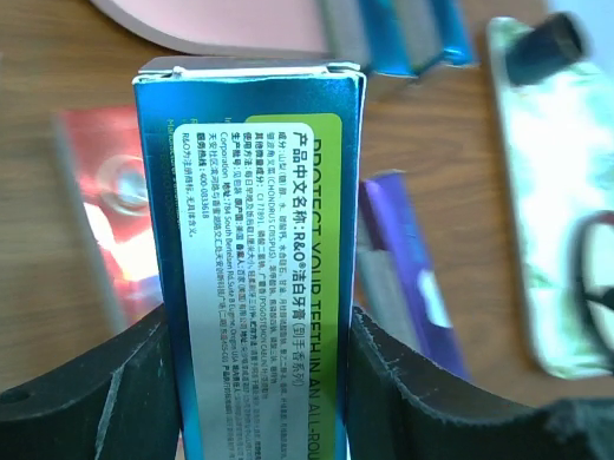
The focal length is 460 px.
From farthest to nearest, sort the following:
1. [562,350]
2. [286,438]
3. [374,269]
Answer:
[562,350] → [374,269] → [286,438]

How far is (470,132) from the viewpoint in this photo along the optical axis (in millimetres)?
532

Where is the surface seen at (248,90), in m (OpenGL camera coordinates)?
(-0.012, 0.028, -0.093)

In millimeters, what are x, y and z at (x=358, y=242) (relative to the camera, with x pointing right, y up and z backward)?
(42, -10, -380)

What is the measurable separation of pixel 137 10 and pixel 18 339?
21.5 cm

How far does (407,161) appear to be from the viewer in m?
0.461

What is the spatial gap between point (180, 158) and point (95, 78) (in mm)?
246

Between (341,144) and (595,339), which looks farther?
(595,339)

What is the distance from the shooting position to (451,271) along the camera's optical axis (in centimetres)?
46.4

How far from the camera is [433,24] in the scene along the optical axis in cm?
40.6

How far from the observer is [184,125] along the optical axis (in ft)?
0.310

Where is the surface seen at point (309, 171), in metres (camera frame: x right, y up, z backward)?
(0.001, 0.013, -0.100)

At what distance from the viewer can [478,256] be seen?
0.494 metres

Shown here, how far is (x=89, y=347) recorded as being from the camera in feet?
0.867

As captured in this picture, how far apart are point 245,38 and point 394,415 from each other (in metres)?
0.331

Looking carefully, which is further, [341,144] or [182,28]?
[182,28]

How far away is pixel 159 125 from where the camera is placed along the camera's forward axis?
3.71 inches

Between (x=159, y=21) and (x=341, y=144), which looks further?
(x=159, y=21)

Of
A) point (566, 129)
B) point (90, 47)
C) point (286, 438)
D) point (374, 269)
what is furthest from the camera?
point (566, 129)

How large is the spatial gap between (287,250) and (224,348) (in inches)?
1.20

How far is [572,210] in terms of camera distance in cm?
61.8

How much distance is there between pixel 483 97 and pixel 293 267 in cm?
53.3

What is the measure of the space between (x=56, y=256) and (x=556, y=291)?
1.766 ft
